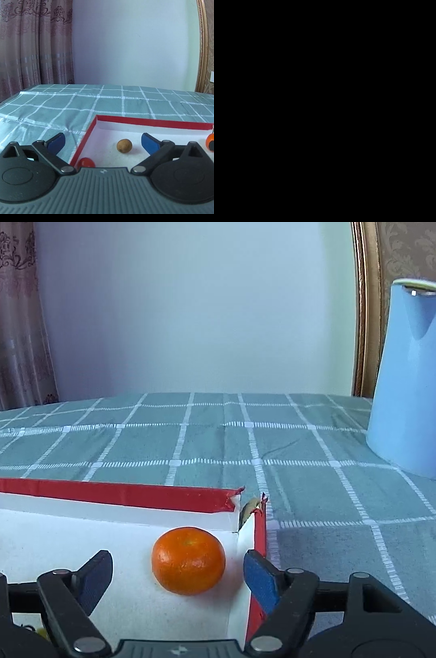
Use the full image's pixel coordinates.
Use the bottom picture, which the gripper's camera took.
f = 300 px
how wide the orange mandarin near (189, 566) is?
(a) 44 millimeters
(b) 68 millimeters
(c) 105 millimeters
(a)
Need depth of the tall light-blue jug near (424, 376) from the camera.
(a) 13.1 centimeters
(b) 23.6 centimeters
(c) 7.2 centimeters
(b)
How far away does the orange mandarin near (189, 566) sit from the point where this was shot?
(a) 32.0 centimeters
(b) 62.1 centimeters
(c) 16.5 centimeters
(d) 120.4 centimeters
(c)
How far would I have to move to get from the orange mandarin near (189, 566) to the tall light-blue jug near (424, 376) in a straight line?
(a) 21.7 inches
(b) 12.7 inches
(b)
